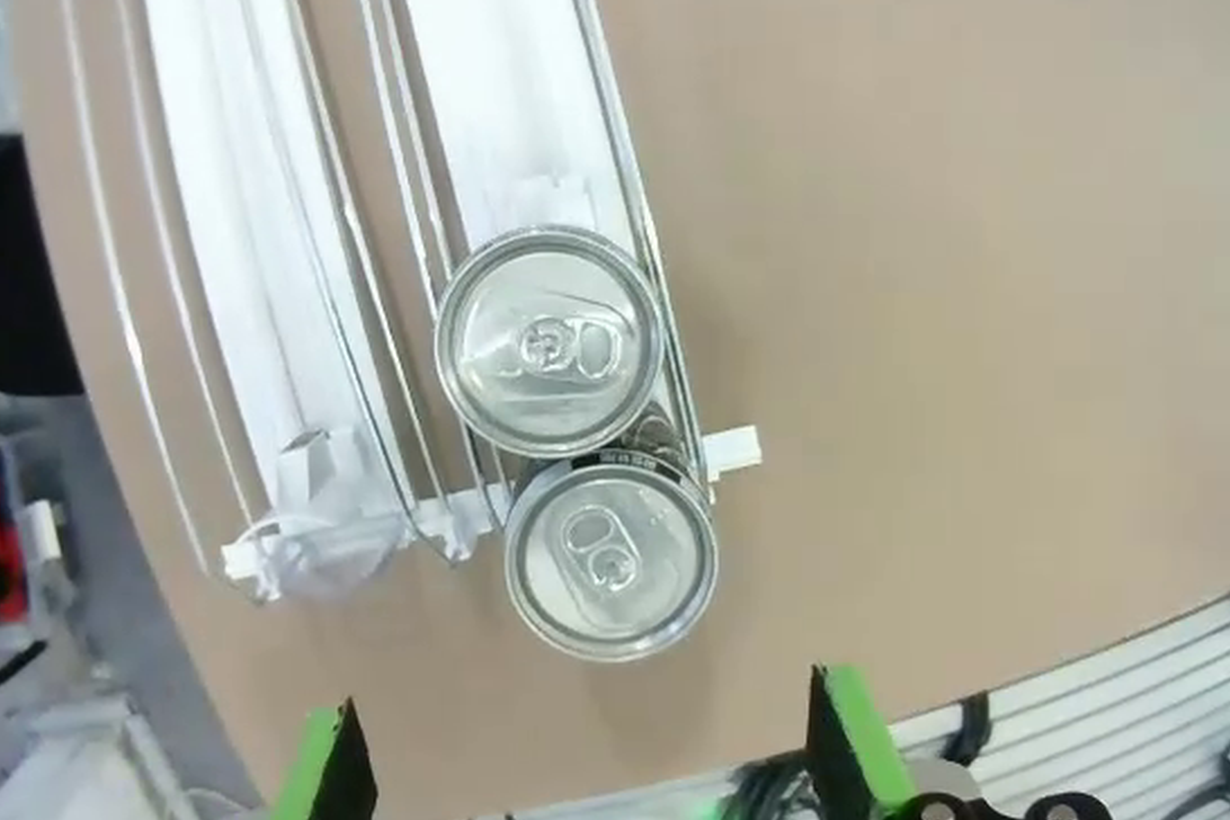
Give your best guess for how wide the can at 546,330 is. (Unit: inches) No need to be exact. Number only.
2
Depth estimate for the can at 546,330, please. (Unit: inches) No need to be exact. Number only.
7
